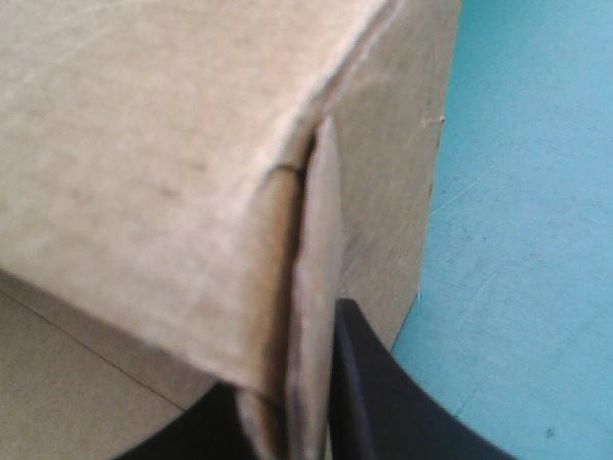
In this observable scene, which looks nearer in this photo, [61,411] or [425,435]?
[425,435]

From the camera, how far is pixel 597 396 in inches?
8.40

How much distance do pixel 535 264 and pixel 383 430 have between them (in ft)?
0.64

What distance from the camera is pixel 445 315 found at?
236 millimetres

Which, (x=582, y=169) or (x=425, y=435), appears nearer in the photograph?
(x=425, y=435)

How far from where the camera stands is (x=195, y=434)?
0.07 meters

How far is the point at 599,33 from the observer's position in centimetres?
27.7

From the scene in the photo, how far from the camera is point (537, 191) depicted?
25.0 centimetres

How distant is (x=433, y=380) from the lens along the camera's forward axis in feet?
0.74

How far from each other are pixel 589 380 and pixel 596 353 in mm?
12

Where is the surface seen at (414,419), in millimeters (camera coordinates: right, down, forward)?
(15, 27, 73)

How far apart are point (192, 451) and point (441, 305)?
192 millimetres

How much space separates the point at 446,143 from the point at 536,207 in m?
0.06

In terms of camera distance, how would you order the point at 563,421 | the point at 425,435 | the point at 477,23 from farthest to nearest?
the point at 477,23 > the point at 563,421 > the point at 425,435

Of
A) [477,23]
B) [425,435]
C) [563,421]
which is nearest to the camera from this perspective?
[425,435]

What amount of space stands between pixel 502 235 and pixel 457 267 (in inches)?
1.10

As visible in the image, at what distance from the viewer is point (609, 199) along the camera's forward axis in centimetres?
24.2

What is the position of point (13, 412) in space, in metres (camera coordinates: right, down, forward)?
(-0.137, 0.085, 0.243)

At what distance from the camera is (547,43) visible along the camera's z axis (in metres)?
0.28

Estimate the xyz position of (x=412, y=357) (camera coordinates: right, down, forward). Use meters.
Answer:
(0.048, 0.058, 0.232)

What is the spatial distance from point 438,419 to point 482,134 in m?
0.22

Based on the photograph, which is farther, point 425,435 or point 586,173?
point 586,173

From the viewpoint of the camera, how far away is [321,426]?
0.295 feet
